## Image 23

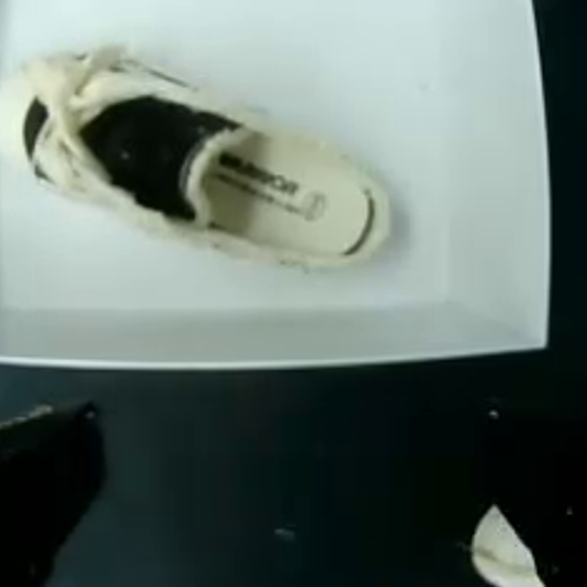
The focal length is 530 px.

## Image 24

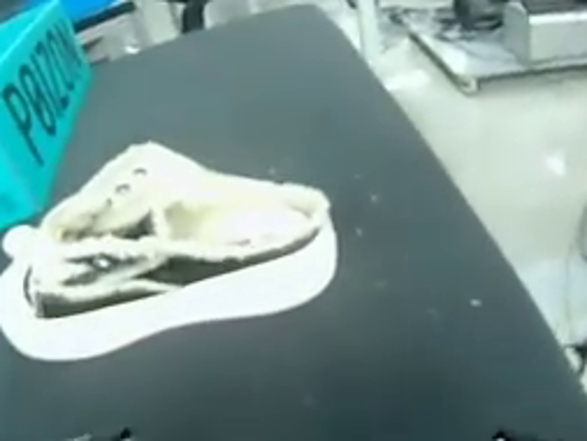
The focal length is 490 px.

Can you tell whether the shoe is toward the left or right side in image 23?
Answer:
left
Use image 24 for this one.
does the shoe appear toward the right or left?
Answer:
left
